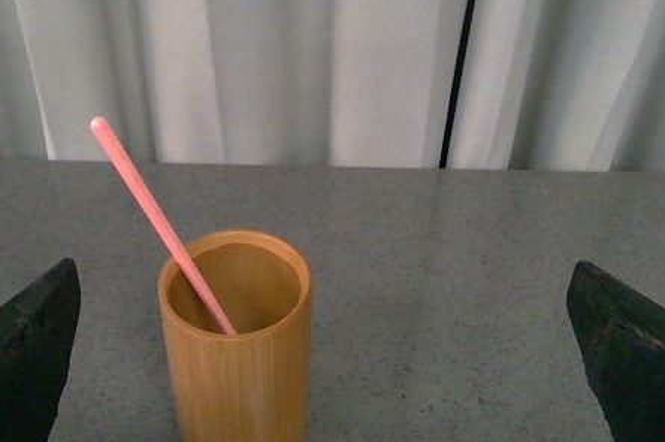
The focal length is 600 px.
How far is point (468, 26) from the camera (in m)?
0.595
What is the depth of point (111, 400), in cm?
39.2
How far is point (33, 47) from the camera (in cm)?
58.3
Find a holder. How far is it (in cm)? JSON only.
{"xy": [235, 365], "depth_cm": 28.7}
